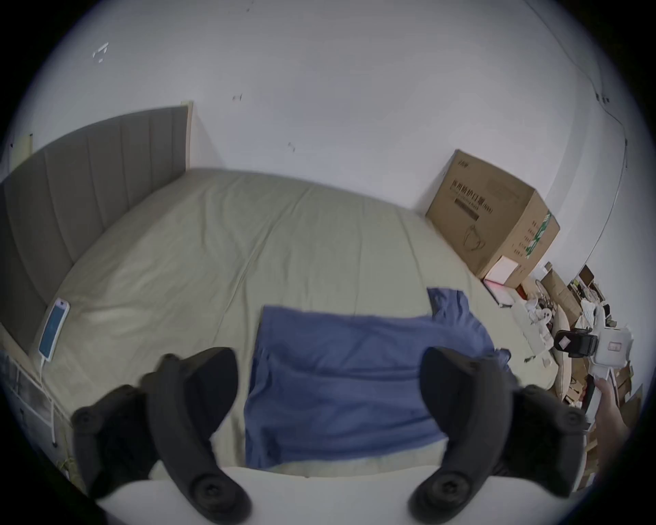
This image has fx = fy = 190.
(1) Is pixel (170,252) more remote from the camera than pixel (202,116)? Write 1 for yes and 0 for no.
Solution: 0
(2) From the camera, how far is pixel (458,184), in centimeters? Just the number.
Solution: 90
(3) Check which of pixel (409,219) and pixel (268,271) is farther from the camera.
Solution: pixel (409,219)
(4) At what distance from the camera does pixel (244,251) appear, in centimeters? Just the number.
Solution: 46
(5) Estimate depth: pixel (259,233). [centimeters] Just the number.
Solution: 53
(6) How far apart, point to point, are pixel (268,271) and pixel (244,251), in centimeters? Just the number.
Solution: 9
